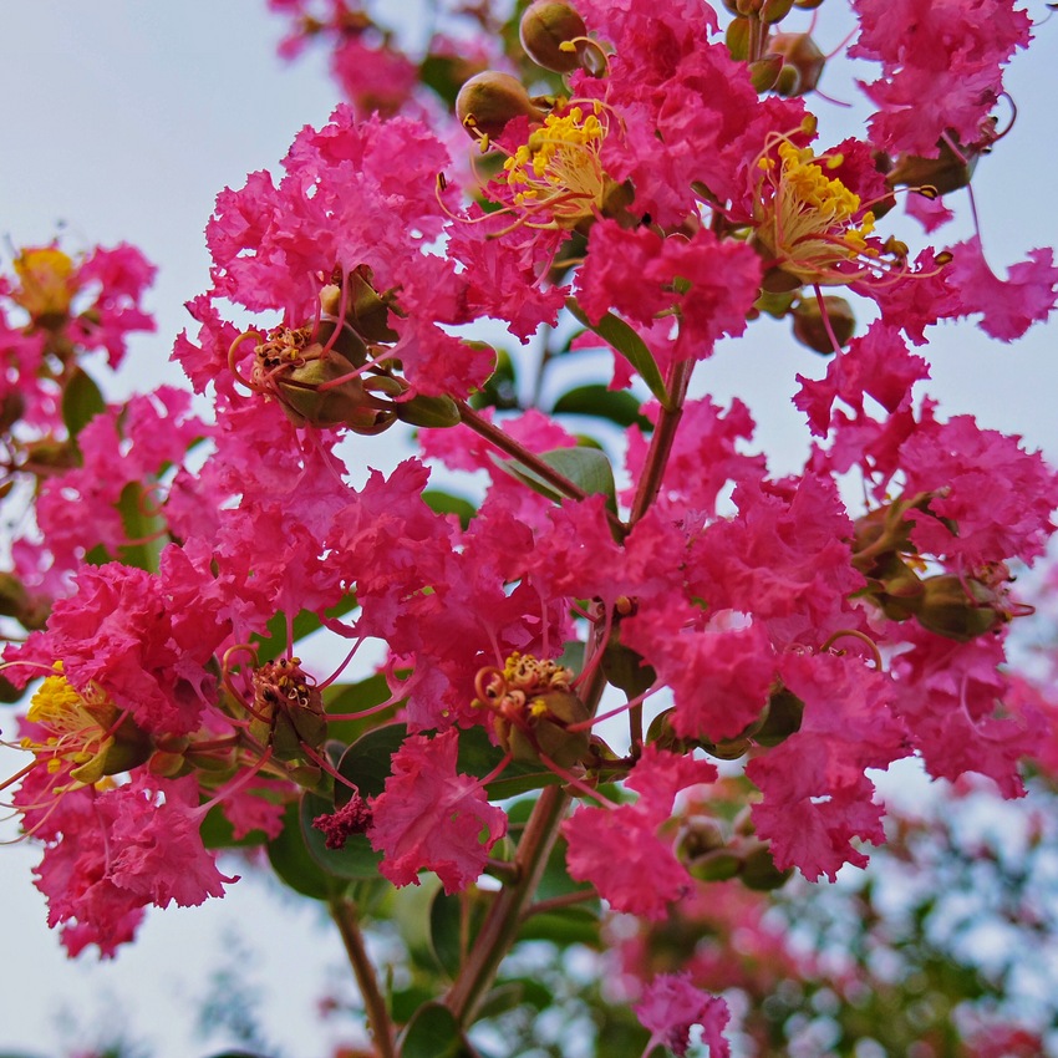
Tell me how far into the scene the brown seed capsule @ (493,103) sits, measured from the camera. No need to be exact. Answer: It's roughly 21 centimeters from the lens.
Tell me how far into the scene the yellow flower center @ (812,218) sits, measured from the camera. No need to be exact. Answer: It's roughly 19 centimeters from the lens.
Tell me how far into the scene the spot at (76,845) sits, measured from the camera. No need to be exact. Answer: It's roughly 20 centimeters from the lens.
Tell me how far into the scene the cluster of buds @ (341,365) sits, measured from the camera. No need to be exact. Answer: It's roughly 19 centimeters from the lens.
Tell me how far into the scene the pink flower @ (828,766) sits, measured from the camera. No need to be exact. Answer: It's roughly 17 centimeters from the lens.
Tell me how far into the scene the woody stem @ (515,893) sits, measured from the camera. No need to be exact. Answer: It's roughly 21 centimeters from the lens.
